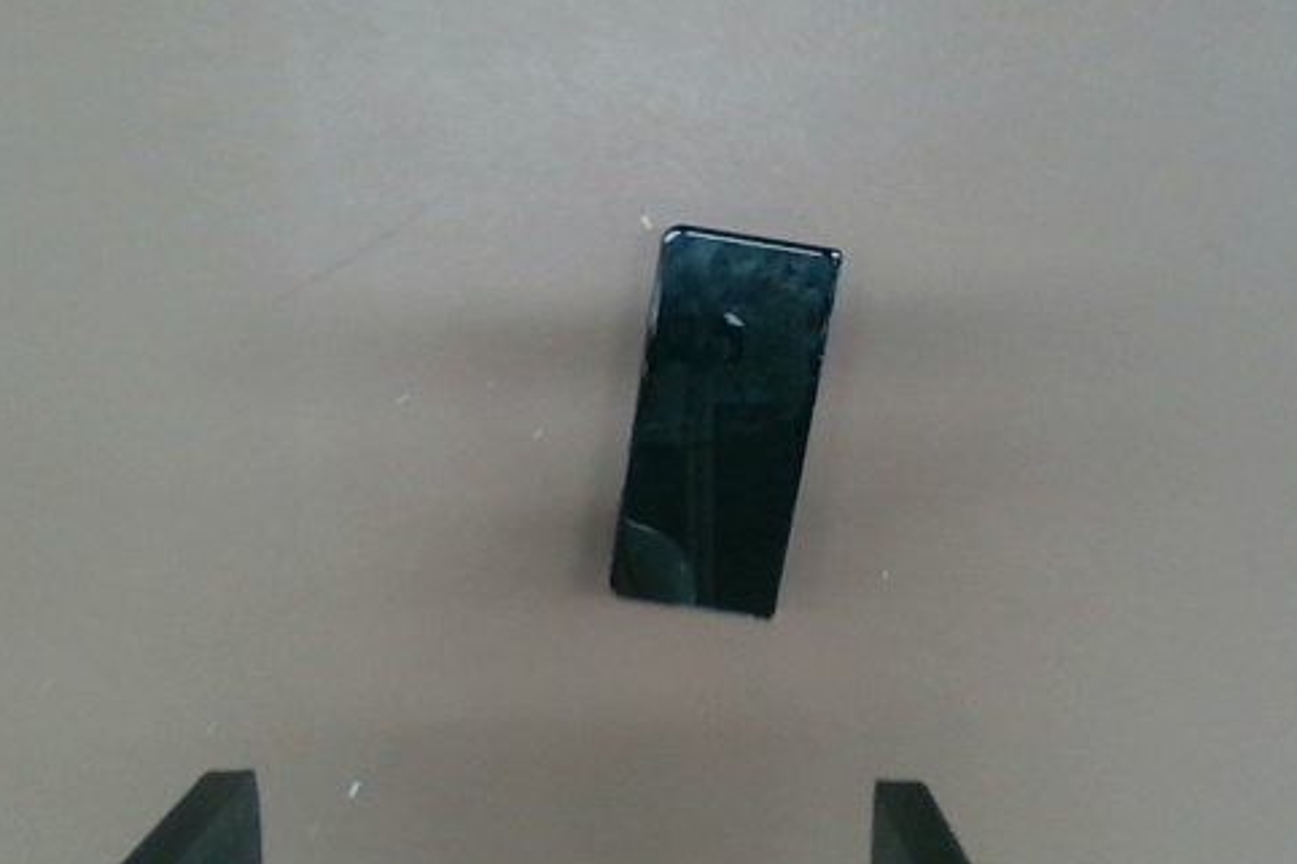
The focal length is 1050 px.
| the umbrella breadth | no umbrella in view |
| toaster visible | 0 |
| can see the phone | 1 |
